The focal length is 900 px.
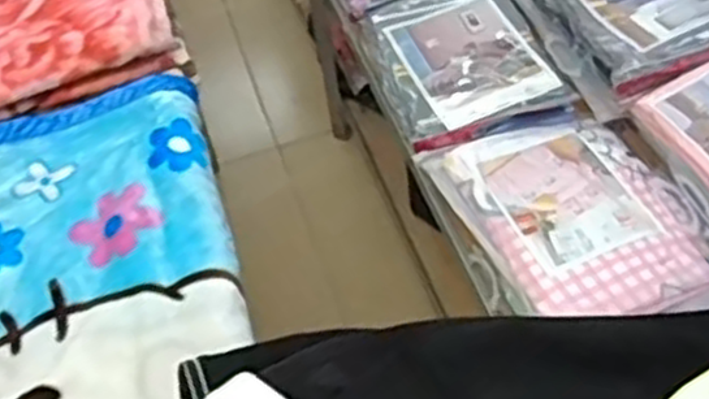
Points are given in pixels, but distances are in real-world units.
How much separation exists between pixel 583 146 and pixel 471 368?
0.75 metres

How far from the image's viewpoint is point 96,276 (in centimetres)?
128.3

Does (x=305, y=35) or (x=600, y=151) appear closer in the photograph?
(x=600, y=151)

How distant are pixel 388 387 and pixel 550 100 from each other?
0.84m

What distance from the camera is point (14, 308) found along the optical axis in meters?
1.27

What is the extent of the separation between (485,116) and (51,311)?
69.8cm

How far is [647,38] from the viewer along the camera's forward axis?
1.36 metres

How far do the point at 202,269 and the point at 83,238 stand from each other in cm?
21.8

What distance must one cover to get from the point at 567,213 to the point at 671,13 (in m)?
0.39

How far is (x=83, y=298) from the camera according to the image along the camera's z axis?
49.90 inches

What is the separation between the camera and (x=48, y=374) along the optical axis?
3.960 feet

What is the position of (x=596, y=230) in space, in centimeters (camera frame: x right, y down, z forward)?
(34.4, 4.4, 126.1)

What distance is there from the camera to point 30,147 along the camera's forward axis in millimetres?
1431

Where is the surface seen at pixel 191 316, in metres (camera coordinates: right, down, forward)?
(-0.216, 0.155, 1.211)

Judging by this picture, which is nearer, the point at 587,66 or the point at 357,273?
the point at 587,66

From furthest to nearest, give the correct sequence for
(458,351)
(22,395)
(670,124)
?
1. (670,124)
2. (22,395)
3. (458,351)

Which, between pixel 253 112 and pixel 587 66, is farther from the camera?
pixel 253 112

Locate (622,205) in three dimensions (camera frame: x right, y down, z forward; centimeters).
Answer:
(39.2, 1.0, 129.7)

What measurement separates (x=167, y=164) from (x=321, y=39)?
668 millimetres

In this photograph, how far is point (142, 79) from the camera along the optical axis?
1475 mm

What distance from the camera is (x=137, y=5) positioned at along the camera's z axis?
1.49m

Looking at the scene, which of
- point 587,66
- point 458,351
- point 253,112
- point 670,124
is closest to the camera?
point 458,351

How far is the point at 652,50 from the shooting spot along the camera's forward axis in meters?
1.35
